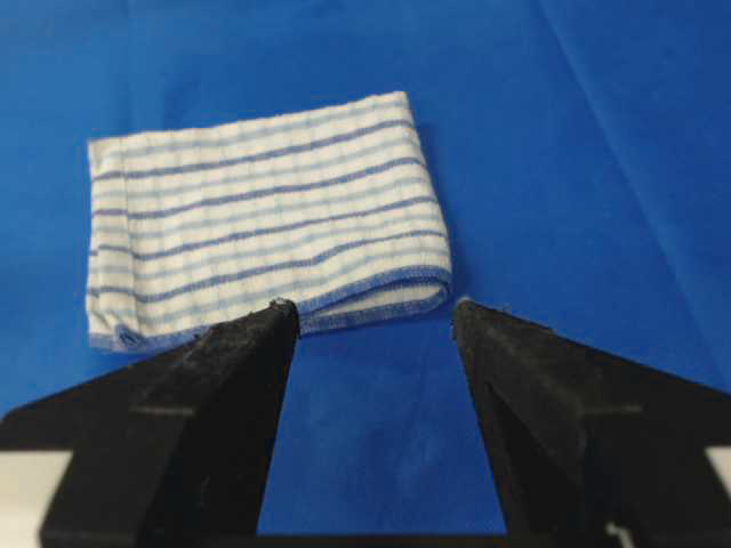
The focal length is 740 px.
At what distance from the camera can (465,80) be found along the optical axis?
1.532 ft

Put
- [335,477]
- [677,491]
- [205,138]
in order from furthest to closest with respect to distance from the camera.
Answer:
[205,138], [335,477], [677,491]

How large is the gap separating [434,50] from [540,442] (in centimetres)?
42.4

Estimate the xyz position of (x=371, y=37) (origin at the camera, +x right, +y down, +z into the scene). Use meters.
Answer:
(0.007, -0.166, 0.496)

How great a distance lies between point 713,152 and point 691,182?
2.9cm

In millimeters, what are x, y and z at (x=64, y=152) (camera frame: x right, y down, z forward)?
(-178, -80, 446)

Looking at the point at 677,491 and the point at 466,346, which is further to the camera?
the point at 466,346

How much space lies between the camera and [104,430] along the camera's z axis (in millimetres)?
81

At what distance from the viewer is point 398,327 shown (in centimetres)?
36.5

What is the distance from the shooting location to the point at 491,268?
0.382 meters

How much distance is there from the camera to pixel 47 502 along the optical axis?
7.7cm

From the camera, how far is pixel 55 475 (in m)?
0.077

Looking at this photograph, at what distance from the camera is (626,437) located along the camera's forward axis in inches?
3.13

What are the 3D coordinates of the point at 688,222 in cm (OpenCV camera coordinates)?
(17.4, -3.3, 39.4)

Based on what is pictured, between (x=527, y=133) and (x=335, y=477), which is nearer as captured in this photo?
(x=335, y=477)

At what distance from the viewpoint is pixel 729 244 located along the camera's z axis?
1.261ft

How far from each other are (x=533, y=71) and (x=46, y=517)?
447mm

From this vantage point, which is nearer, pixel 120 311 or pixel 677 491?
pixel 677 491

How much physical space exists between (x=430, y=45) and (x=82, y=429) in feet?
1.475

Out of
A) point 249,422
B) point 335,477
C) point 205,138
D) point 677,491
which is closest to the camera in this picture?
point 677,491

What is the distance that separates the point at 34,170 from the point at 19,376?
0.463 feet

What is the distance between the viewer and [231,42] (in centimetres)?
50.0

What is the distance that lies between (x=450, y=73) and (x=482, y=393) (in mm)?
372
